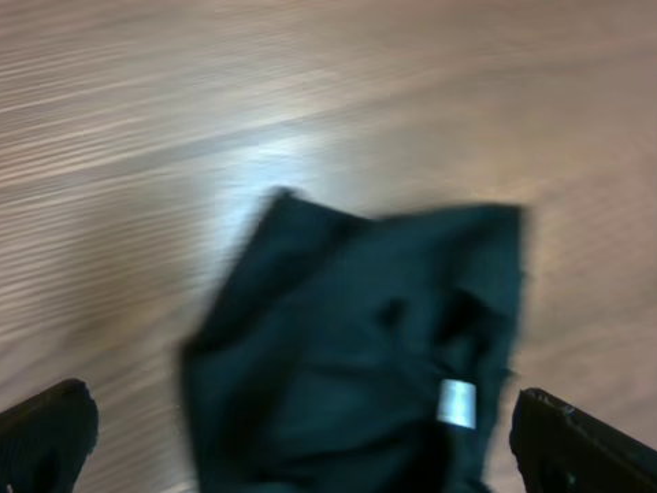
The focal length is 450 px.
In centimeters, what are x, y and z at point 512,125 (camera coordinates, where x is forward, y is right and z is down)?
(34.5, 13.9, -9.2)

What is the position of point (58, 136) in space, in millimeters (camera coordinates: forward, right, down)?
(260, -164, -67)

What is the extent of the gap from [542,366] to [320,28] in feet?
0.99

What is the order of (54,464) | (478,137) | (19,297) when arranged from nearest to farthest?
(54,464), (19,297), (478,137)

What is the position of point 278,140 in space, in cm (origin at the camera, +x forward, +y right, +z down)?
(29.6, -3.4, -7.1)

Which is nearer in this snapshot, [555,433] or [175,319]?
[555,433]

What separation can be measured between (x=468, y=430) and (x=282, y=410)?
11.5 cm

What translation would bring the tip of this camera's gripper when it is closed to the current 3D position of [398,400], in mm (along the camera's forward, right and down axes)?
(174, 48, 59)

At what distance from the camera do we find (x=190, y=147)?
281 millimetres

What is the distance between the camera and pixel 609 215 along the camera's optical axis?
0.37 metres

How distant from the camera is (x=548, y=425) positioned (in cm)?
8.4

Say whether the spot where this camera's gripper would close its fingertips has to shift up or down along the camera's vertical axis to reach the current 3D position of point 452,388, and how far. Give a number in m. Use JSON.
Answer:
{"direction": "down", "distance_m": 0.053}

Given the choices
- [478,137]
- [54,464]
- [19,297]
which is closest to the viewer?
[54,464]

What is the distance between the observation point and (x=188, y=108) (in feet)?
0.92

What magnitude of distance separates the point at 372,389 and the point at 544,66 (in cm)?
27.8

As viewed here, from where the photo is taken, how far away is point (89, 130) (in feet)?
0.87

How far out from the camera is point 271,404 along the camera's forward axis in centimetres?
24.9

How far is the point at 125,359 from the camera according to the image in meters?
0.27

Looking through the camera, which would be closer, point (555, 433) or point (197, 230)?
point (555, 433)

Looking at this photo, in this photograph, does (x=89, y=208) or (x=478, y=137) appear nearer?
(x=89, y=208)

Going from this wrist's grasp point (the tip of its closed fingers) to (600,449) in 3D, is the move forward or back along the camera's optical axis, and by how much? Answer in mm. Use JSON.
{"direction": "back", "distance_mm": 24}

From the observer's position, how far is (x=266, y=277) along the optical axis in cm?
28.7

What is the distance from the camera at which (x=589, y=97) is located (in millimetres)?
364

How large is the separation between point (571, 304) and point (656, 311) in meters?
0.09

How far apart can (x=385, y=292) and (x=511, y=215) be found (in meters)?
0.09

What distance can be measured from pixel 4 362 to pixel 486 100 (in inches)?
14.54

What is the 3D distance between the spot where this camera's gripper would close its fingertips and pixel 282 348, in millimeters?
168
